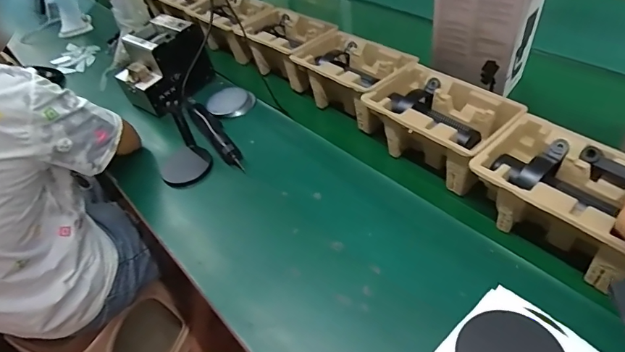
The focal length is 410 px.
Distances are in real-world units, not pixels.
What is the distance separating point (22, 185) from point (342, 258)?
1.721 feet

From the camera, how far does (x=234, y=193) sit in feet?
2.41

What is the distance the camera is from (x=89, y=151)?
714 mm

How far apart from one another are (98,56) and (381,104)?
942mm

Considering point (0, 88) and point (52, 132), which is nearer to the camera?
point (0, 88)

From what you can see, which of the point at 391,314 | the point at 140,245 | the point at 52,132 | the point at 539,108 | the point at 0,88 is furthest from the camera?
the point at 539,108

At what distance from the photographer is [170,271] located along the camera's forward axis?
1.09 m

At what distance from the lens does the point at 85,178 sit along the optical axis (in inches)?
42.52

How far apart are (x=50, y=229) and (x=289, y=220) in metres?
0.45

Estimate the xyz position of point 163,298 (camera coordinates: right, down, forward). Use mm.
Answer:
(-419, 343, 1139)

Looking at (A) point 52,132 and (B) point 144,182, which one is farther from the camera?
(B) point 144,182

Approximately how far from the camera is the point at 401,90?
744 millimetres

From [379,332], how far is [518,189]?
257 millimetres

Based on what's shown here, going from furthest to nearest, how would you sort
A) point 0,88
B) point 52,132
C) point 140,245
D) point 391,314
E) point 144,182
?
point 140,245 → point 144,182 → point 52,132 → point 0,88 → point 391,314

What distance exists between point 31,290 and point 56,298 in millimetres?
48

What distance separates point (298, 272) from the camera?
0.61m

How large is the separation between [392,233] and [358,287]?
9.9 cm

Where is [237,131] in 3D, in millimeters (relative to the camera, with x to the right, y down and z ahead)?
(-159, -94, 856)

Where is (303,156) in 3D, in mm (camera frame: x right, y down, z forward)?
(-16, -36, 755)

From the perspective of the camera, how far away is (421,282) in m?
0.56

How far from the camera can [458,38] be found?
0.75m

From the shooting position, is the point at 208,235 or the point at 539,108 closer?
the point at 208,235

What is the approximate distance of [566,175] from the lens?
55.1 centimetres
